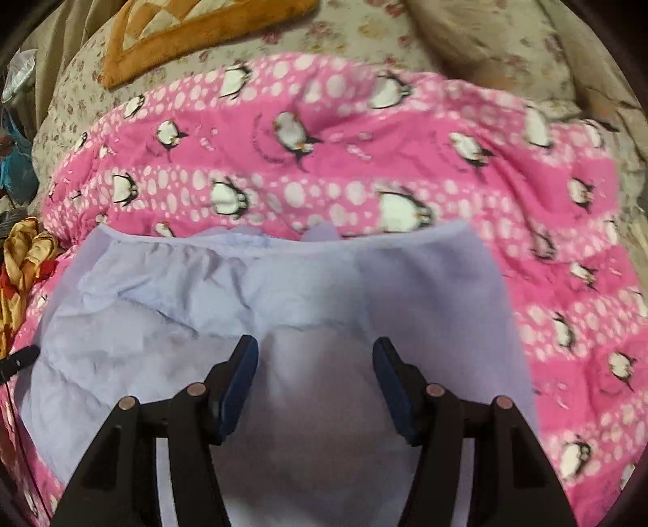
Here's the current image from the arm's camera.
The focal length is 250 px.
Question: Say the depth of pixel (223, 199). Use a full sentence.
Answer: The estimated depth of pixel (223, 199) from the camera is 0.245 metres.

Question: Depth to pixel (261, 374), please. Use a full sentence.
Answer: The camera is separated from pixel (261, 374) by 0.109 metres.

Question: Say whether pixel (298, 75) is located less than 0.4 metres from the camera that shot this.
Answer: yep

